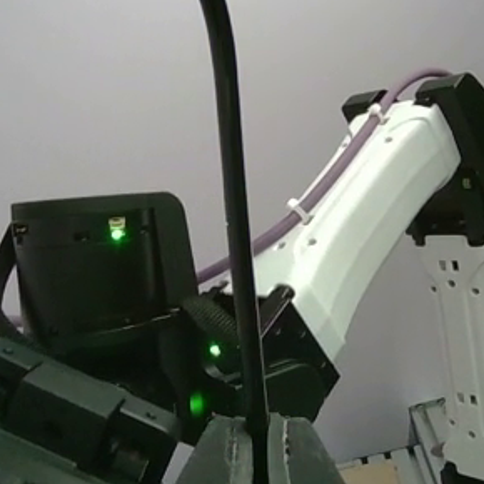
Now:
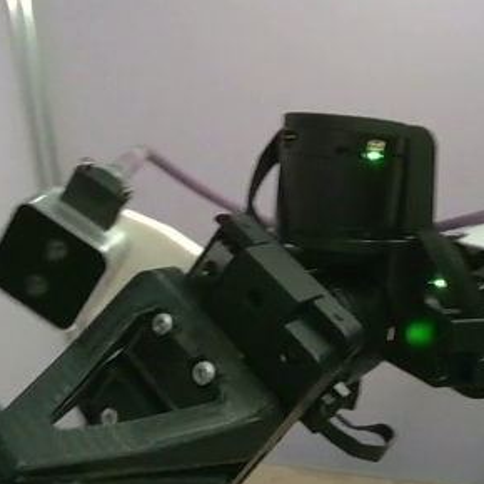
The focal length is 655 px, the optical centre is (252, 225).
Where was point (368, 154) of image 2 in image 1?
moved
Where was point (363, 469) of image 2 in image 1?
out of view
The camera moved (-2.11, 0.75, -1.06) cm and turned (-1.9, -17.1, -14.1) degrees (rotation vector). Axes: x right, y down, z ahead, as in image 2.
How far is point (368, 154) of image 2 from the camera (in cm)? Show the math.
Match in image 1: it moved, so can't triangulate
Estimated depth ≈ 27.3 cm
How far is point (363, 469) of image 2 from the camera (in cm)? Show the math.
Match in image 1: out of view, so can't triangulate
Estimated depth ≈ 84.9 cm
